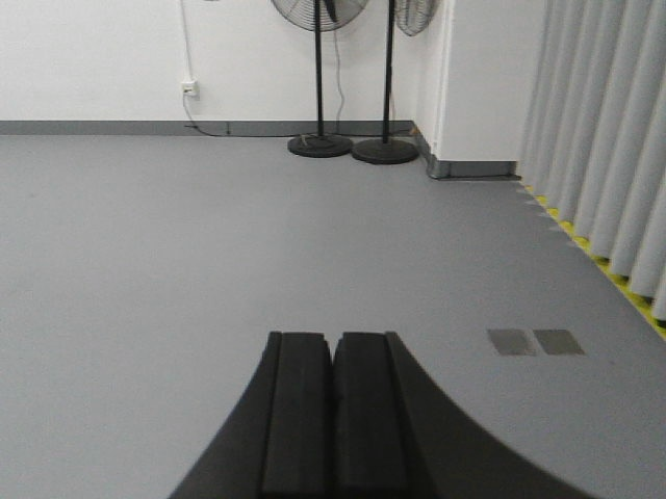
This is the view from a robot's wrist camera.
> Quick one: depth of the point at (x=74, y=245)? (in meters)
It's roughly 2.11m from the lens.
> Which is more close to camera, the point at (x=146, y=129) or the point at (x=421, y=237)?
Looks like the point at (x=421, y=237).
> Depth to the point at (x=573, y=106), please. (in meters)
Close to 2.08m.
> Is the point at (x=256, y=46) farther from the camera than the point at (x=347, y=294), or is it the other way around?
Looks like the point at (x=256, y=46).
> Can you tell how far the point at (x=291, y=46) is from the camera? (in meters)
I'd say 3.19m.
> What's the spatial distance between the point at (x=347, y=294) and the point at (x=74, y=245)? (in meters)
I'd say 1.15m.
